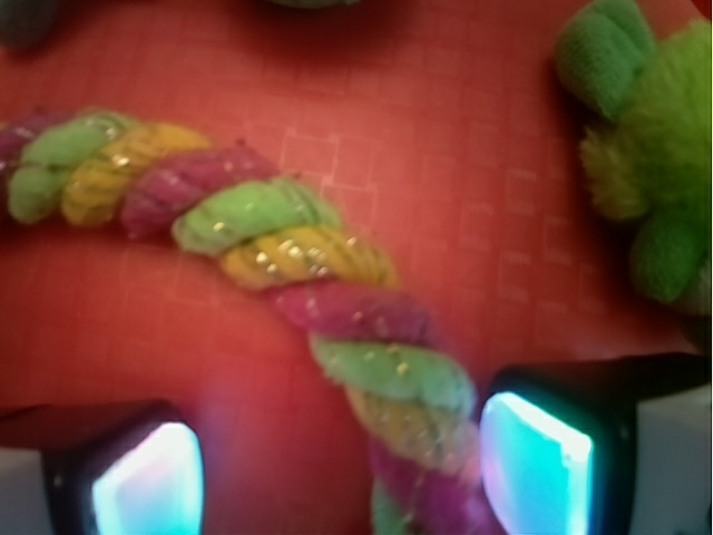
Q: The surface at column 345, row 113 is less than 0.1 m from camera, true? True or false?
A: true
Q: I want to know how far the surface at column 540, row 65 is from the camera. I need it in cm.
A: about 8.6 cm
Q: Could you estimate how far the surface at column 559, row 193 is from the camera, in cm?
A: about 8.4 cm
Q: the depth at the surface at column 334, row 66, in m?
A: about 0.082 m
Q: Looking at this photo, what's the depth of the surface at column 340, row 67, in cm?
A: about 8.2 cm
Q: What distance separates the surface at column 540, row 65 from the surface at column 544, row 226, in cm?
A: about 4.1 cm
